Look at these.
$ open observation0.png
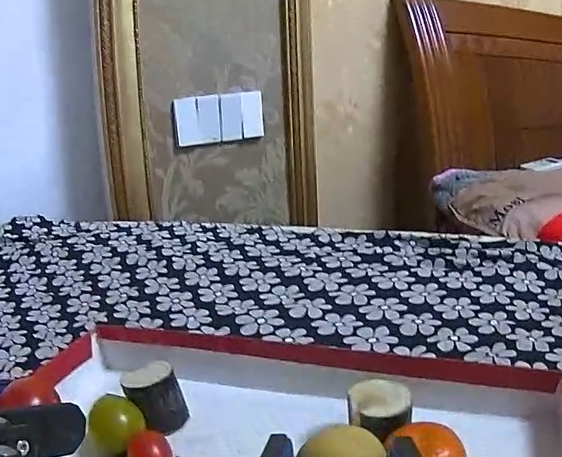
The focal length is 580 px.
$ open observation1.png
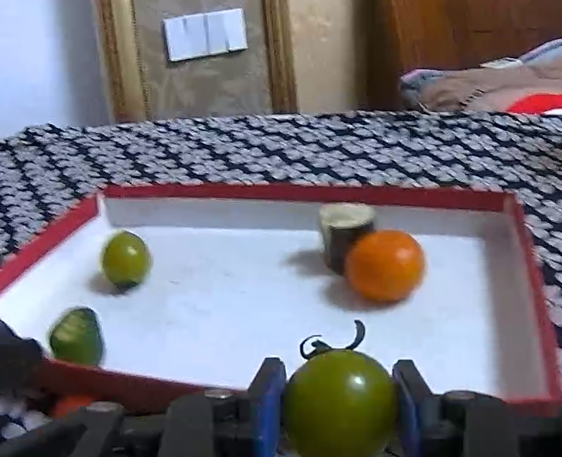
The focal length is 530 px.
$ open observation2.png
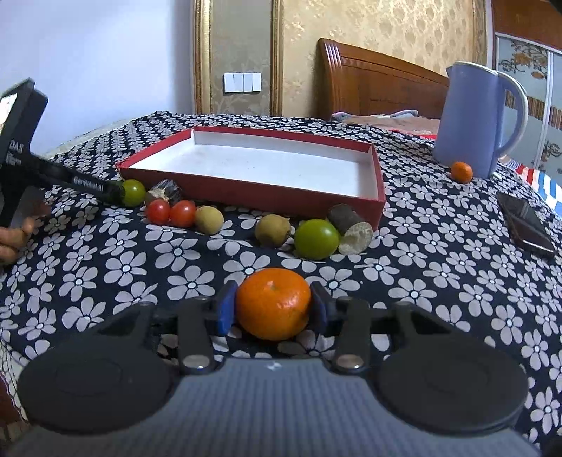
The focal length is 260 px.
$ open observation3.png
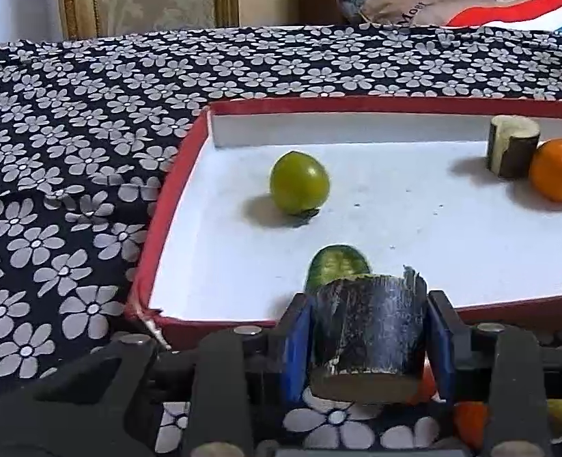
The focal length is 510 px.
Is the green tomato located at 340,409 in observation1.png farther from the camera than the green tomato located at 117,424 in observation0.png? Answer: no
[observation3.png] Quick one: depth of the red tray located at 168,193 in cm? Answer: 27.0
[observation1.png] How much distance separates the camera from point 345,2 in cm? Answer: 123.9
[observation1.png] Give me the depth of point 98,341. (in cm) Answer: 27.2
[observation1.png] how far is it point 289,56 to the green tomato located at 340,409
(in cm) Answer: 114.0
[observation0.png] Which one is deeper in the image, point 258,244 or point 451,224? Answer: point 451,224
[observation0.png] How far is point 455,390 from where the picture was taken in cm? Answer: 32.0
